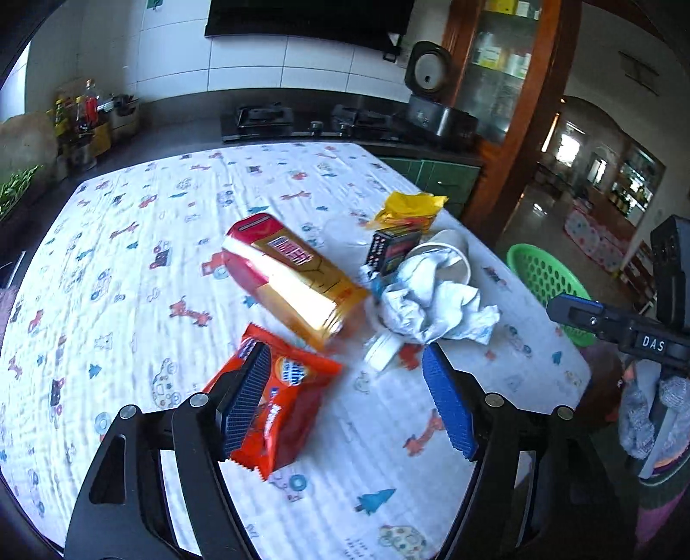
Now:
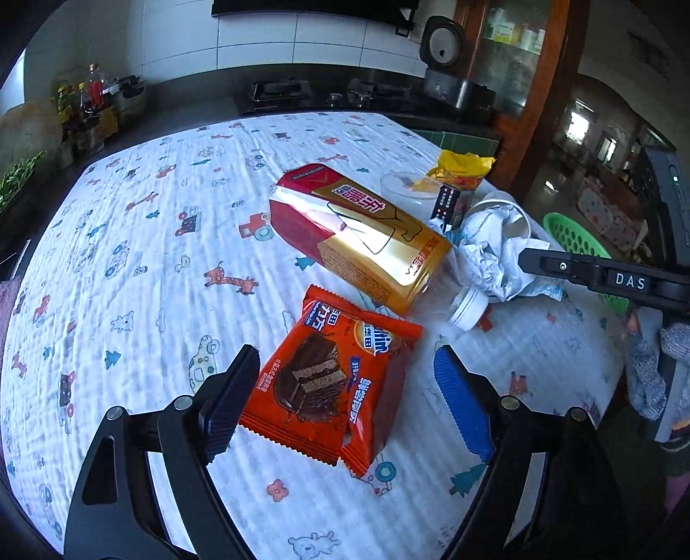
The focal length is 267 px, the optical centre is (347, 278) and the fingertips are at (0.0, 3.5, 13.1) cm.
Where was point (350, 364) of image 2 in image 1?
[270, 392]
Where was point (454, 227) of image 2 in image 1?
[387, 272]
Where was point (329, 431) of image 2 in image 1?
[250, 443]
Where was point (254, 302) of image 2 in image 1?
[207, 333]
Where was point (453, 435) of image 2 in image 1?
[363, 460]
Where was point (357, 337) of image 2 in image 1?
[278, 370]
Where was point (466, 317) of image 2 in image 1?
[375, 360]
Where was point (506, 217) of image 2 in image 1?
[442, 261]
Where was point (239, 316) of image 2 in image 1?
[194, 344]
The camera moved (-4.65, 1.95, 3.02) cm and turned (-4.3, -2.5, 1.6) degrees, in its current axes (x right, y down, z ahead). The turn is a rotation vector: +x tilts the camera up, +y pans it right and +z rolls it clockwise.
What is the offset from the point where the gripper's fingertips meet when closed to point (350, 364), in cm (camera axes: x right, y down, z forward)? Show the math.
Same point in image 1: (270, 392)
Lens distortion: too large to triangulate
Depth ≈ 14.7 cm
Right of the camera ≈ 0.2 cm
Down from the camera ≈ 5.0 cm
From the fingertips = (right, down, depth) − fingertips = (0.2, 5.0, 14.7) − (0.0, 3.5, 13.1) = (0.2, 1.5, 1.6) cm
Between the fingers? no
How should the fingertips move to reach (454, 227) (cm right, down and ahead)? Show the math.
Same point in image 1: (387, 272)
Lens distortion: too large to triangulate
Depth ≈ 23.6 cm
Right of the camera ≈ 10.2 cm
Down from the camera ≈ -4.8 cm
From the fingertips = (right, down, depth) − fingertips = (10.2, -4.8, 23.6) − (0.0, 3.5, 13.1) = (10.2, -8.3, 10.5) cm
Between the fingers? no
